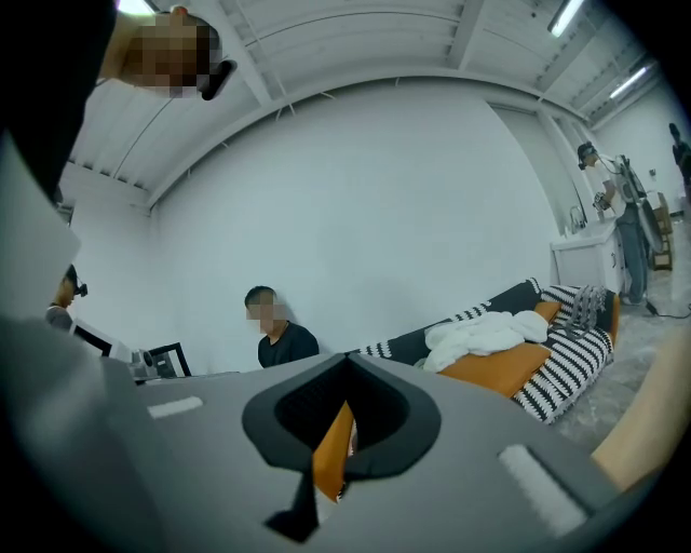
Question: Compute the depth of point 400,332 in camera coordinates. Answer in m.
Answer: Point 400,332 sits 0.929 m from the camera.

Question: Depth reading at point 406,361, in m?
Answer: Relative to the camera, point 406,361 sits at a depth of 0.833 m.

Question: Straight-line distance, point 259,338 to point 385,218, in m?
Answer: Point 259,338 and point 385,218 sit about 1.184 m from each other.

